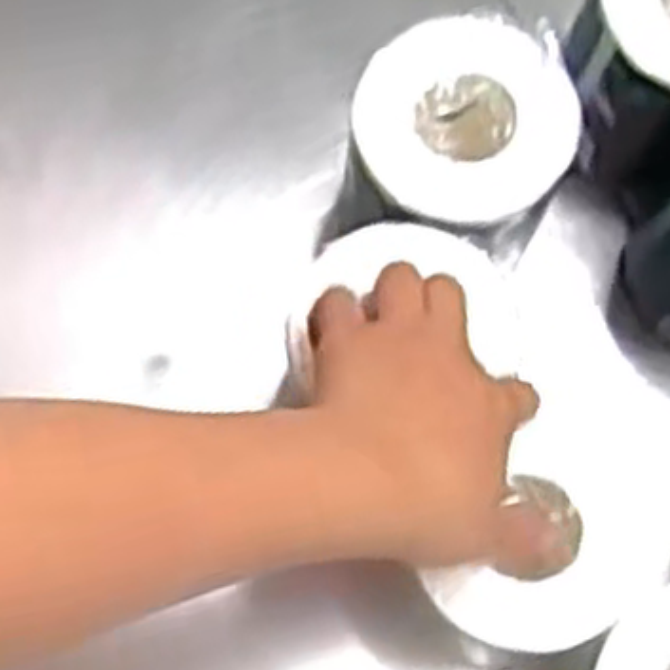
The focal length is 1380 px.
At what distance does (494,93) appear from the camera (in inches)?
23.45

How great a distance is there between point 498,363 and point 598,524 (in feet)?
0.259

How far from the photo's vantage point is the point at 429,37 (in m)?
0.599

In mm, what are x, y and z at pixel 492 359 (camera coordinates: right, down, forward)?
(61, 10, 539)

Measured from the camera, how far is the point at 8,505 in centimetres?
30.3

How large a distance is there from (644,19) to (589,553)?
237 mm

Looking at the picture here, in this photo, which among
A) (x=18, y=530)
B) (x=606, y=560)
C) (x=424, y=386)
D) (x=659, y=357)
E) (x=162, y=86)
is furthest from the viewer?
(x=162, y=86)

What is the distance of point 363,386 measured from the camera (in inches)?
18.51

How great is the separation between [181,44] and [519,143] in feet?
1.167

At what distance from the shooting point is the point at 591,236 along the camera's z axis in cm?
69.9

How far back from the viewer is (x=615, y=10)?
0.611 m

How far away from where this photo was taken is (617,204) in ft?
2.311

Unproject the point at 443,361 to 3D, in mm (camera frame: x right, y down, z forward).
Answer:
(40, 10, 510)

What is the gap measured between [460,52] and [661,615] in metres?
0.248

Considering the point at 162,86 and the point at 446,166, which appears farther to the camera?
the point at 162,86

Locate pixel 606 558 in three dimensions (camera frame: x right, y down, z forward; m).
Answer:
(0.107, 0.088, 0.548)

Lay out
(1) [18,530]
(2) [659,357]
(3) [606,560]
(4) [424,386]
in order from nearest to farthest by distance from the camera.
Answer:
1. (1) [18,530]
2. (4) [424,386]
3. (3) [606,560]
4. (2) [659,357]

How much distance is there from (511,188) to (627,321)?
5.09 inches

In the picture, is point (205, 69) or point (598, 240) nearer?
point (598, 240)

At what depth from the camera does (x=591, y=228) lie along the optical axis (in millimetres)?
699

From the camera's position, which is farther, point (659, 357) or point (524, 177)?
point (659, 357)

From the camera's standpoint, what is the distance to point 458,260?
1.872 feet

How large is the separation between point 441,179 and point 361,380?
14.5 cm
